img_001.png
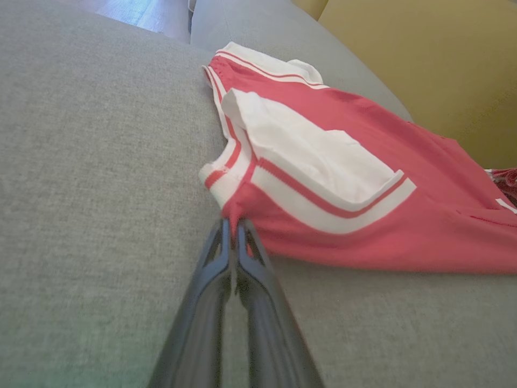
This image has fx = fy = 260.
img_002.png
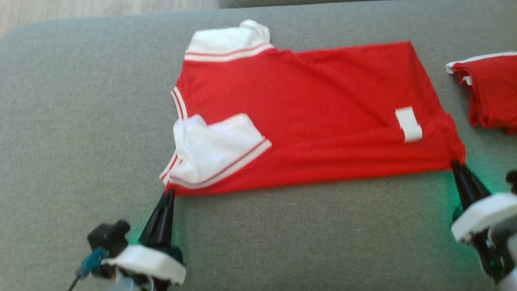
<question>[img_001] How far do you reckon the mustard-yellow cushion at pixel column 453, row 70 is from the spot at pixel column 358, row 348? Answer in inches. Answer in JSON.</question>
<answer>{"answer_in": 34.0}</answer>
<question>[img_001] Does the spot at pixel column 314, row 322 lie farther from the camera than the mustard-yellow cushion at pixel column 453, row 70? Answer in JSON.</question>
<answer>{"answer": false}</answer>
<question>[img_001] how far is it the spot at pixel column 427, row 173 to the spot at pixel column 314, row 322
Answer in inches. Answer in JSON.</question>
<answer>{"answer_in": 9.4}</answer>
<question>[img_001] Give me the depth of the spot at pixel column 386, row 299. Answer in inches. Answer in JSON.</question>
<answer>{"answer_in": 5.9}</answer>
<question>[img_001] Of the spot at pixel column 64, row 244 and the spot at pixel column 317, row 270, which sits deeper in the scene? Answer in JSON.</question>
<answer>{"answer": "spot at pixel column 317, row 270"}</answer>
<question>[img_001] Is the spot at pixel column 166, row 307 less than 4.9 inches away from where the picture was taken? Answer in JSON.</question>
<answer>{"answer": true}</answer>
